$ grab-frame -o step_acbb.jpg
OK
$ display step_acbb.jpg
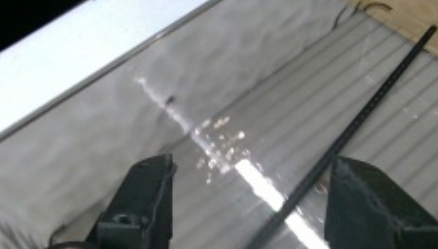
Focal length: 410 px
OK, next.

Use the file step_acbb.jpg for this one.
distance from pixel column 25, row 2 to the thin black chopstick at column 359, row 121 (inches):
12.7
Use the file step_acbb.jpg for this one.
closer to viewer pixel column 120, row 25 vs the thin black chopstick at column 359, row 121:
thin black chopstick at column 359, row 121
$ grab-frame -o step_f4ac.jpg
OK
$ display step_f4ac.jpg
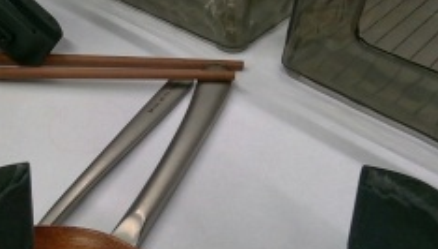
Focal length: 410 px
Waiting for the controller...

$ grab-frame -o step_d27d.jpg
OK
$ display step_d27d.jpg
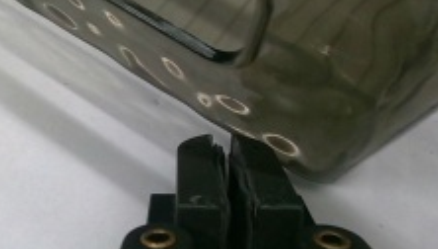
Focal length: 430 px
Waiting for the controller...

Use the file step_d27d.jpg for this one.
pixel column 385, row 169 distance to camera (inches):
4.8
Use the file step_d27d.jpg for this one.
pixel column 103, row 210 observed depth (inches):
4.2
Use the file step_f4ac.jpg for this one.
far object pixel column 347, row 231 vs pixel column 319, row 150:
pixel column 319, row 150
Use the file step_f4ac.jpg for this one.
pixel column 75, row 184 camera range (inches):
6.4
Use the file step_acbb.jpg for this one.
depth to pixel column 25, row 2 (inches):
15.3
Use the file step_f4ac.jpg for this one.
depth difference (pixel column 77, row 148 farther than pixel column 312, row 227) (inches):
1.0
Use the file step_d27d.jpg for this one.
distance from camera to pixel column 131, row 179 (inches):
4.3
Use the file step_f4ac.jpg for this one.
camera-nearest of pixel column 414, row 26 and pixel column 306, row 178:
pixel column 306, row 178
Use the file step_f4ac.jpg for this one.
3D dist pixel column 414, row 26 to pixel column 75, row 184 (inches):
8.4
